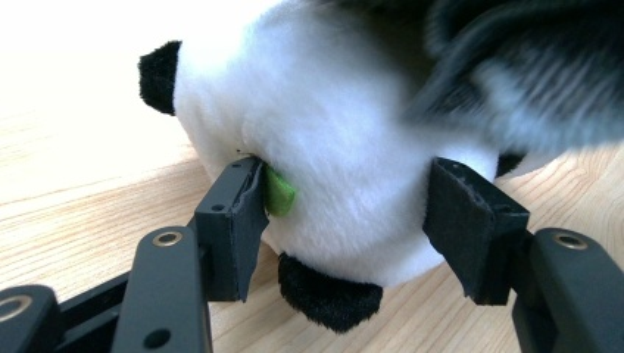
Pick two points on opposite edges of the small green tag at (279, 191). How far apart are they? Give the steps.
Physical size: about 1.2 cm
Edges: (279, 173), (280, 214)
Apparent size = sqrt((280 - 279)^2 + (214 - 173)^2) = 41 px
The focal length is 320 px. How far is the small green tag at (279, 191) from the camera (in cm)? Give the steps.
Distance from the camera = focal length * physical size / apparent size = 320 * 1.2 / 41 = 9.4 cm
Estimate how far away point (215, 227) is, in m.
0.072
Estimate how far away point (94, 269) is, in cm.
13.2
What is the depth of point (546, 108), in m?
0.087
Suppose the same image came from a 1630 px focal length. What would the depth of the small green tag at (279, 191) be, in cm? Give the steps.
Distance from the camera = focal length * physical size / apparent size = 1630 * 1.2 / 41 = 47.7 cm
